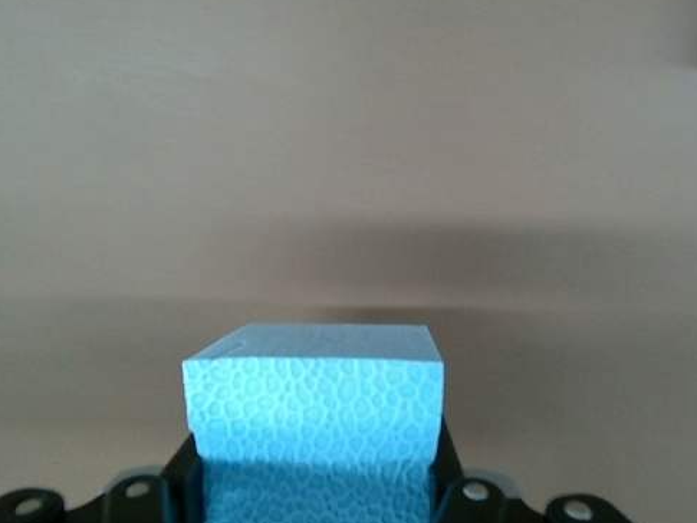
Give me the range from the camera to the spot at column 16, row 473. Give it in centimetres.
27.4 cm
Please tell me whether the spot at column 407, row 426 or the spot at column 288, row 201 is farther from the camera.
the spot at column 288, row 201
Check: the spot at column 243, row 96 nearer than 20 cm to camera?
no
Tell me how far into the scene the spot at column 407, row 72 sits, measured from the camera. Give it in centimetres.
24.2 cm
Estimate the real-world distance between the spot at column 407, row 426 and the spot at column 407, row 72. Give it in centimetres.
16.8 cm
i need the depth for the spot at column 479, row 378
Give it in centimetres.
27.0 cm
